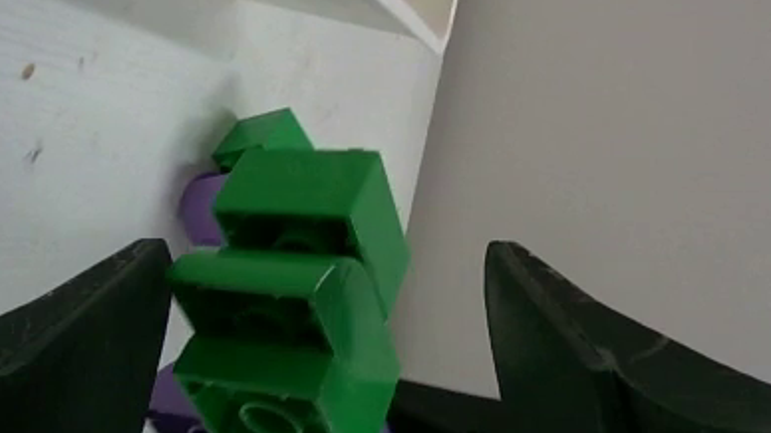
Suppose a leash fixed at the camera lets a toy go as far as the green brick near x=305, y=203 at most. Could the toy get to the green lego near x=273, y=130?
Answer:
no
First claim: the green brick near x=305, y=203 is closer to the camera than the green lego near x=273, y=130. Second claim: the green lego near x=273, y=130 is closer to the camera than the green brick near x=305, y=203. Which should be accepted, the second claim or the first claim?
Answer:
the first claim
